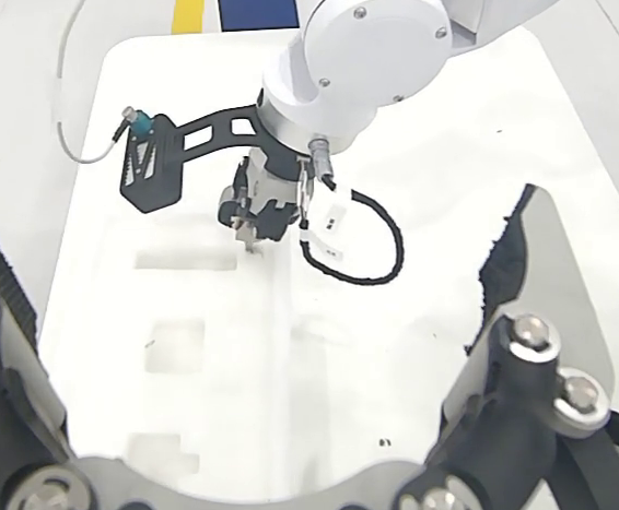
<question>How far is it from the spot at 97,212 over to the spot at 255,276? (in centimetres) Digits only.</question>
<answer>17.9</answer>
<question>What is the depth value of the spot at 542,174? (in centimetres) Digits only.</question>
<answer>60.1</answer>
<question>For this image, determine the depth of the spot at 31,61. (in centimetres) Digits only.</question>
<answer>147.3</answer>
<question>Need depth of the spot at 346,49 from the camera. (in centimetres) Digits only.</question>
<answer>25.4</answer>
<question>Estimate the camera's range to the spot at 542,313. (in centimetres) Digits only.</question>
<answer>10.0</answer>
